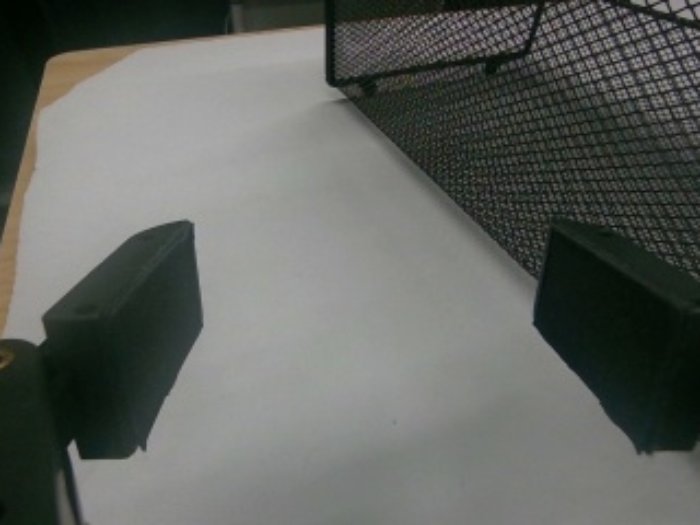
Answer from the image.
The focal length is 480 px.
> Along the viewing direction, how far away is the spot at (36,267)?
From the lens, the spot at (36,267) is about 8 inches away.
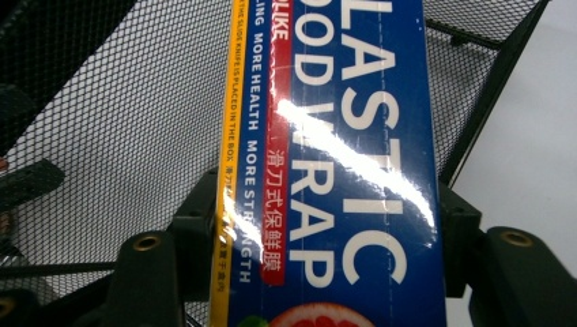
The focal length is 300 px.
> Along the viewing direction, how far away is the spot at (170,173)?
From the lens, the spot at (170,173) is about 10 inches away.
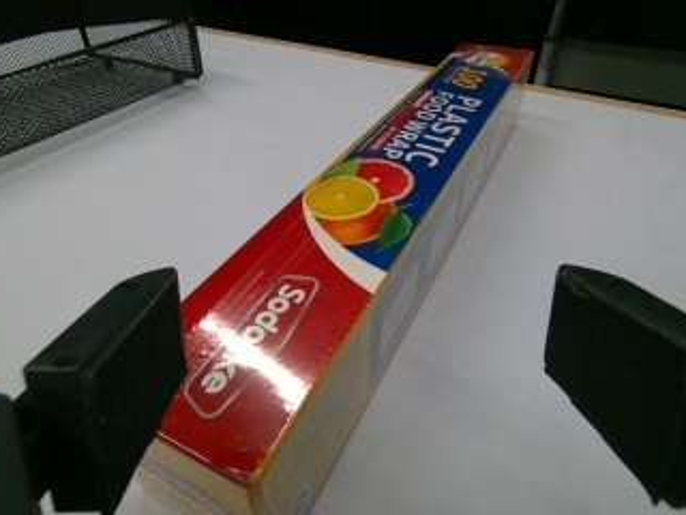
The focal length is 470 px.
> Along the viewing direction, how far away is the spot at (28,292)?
From the lens, the spot at (28,292) is about 9 inches away.
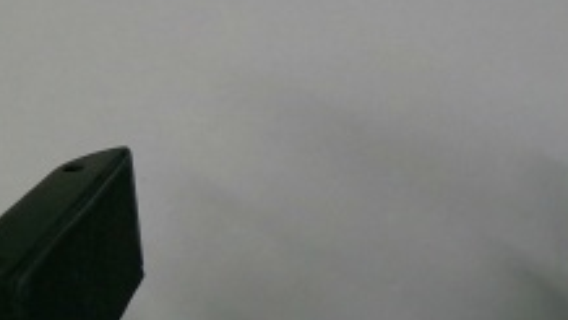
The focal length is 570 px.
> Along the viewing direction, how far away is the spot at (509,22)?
From the lens, the spot at (509,22) is about 6 inches away.
